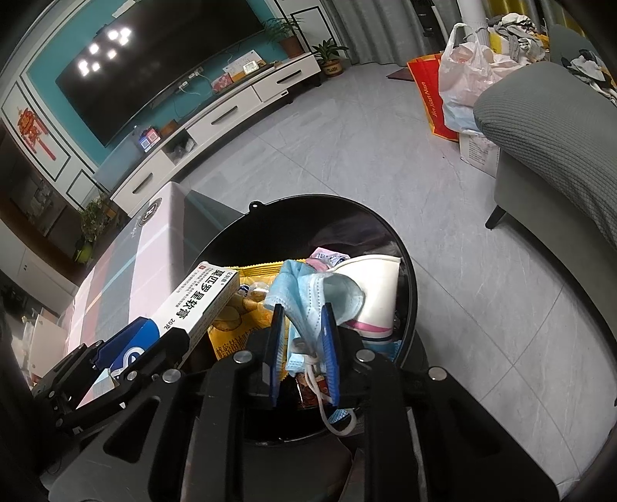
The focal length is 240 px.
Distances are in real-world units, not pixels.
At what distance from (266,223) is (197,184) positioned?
1.509 metres

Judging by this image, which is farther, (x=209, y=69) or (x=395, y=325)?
(x=209, y=69)

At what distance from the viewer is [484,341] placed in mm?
397

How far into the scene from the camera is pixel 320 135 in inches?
45.96

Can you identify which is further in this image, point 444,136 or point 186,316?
point 444,136

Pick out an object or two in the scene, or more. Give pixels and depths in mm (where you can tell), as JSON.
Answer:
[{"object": "yellow snack wrapper", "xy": [235, 320], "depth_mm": 200}, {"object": "small pink packet", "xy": [328, 256]}, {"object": "crumpled light-blue disposable face mask", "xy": [308, 293], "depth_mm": 142}]

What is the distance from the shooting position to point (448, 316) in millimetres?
472

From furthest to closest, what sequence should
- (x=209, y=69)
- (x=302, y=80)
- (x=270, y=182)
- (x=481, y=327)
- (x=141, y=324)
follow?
(x=302, y=80)
(x=209, y=69)
(x=270, y=182)
(x=481, y=327)
(x=141, y=324)

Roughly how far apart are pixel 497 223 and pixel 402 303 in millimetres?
623

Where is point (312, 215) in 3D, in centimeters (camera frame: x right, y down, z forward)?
(0.7, -3.5, 23.7)

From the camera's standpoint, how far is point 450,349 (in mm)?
429

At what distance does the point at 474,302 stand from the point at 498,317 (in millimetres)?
78

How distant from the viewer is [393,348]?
0.147 metres

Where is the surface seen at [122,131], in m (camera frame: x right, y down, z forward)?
(-1.538, -1.005, 1.363)

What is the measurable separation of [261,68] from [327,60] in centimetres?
65.7

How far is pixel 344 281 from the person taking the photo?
0.484 feet

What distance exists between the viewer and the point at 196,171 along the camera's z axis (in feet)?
5.450

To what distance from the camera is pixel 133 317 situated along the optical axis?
262 millimetres
